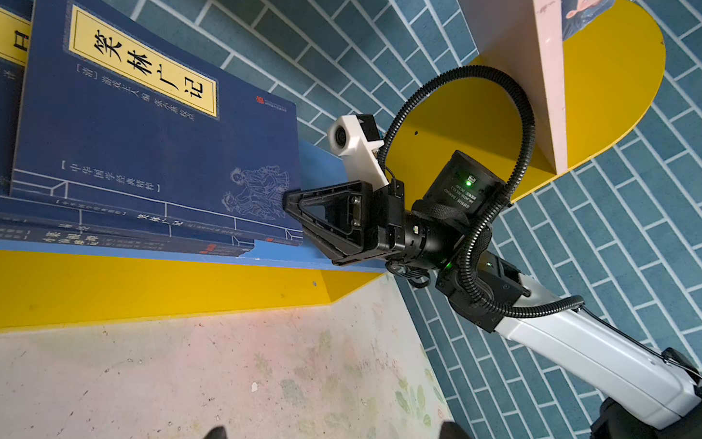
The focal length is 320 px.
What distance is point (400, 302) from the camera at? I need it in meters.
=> 0.833 m
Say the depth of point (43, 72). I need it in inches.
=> 6.6 in
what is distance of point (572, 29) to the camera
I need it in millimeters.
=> 203 mm
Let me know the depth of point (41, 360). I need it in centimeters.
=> 24.8 cm
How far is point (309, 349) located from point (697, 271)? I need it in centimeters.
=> 71.8 cm
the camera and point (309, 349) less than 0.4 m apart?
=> No
